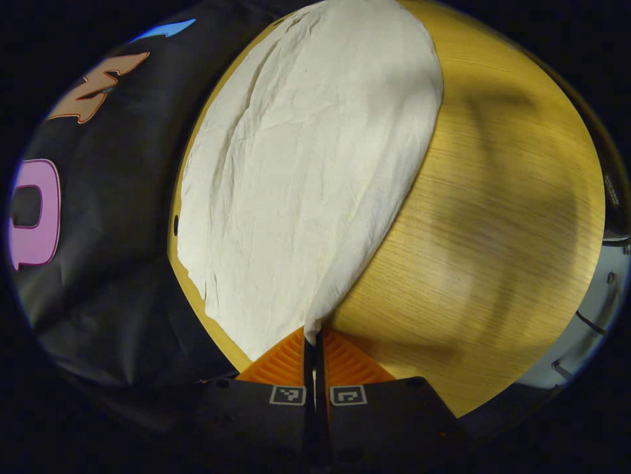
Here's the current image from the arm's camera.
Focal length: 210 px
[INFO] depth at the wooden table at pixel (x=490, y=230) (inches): 2.8
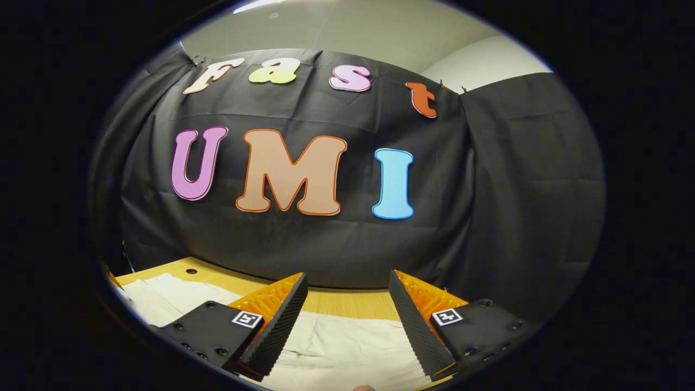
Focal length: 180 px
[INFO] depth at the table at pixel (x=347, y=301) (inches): 20.8
